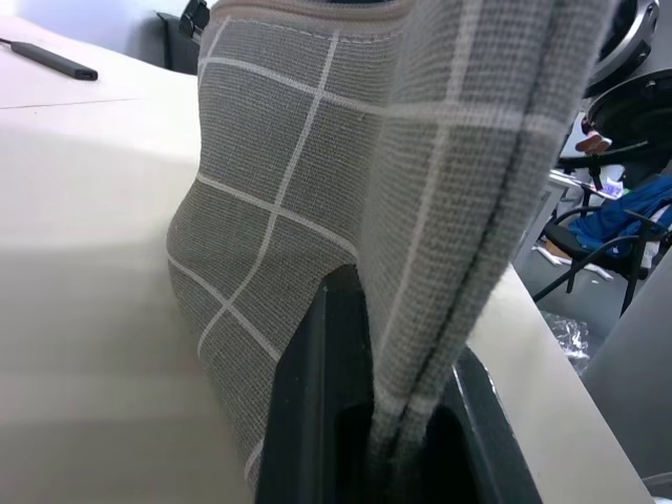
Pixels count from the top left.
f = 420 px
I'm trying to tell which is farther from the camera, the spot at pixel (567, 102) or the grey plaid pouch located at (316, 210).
the grey plaid pouch located at (316, 210)

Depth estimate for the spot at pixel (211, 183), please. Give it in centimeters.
roughly 13.1 cm

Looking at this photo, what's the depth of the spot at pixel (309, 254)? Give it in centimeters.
roughly 11.0 cm

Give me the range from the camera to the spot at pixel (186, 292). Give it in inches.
roughly 5.5 in

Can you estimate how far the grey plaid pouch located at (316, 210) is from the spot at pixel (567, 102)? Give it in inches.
roughly 2.6 in

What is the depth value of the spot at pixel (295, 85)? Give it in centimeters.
roughly 11.3 cm

